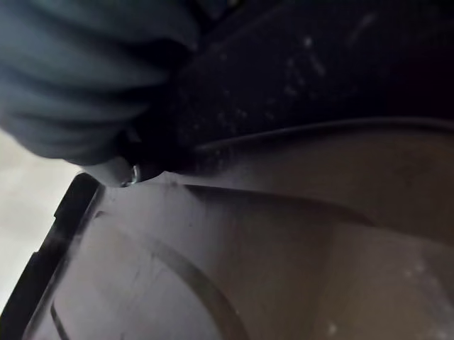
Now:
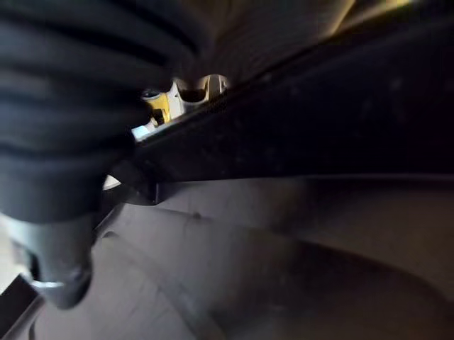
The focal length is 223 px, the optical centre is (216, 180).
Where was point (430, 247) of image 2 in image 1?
on the gripper
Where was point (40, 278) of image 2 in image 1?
moved
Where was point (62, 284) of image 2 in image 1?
moved
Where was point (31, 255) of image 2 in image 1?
moved
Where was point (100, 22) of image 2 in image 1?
on the gripper
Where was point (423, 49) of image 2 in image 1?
on the gripper
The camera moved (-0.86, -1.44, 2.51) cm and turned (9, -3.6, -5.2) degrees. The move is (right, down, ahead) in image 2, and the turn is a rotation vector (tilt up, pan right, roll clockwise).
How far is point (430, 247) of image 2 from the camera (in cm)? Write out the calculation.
Same point in image 1: it moves with the camera, so can't triangulate
Depth by eye ≈ 5.8 cm
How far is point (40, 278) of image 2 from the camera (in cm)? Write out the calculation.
Same point in image 1: it moved, so can't triangulate
Depth by eye ≈ 9.6 cm
